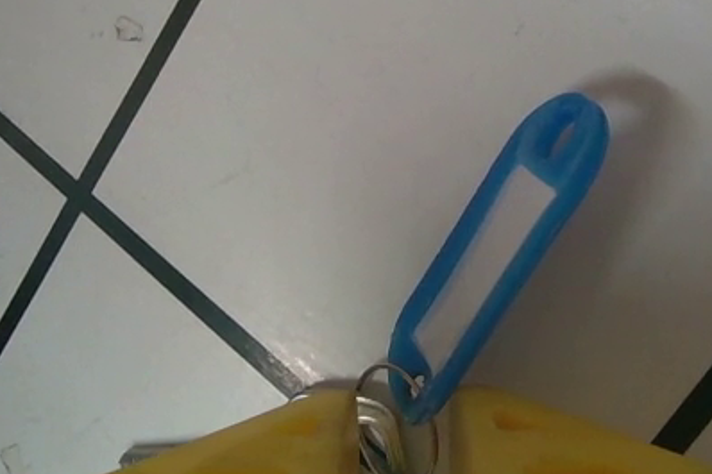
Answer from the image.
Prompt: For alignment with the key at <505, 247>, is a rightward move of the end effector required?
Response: yes

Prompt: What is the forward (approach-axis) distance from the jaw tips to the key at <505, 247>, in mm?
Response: 17 mm

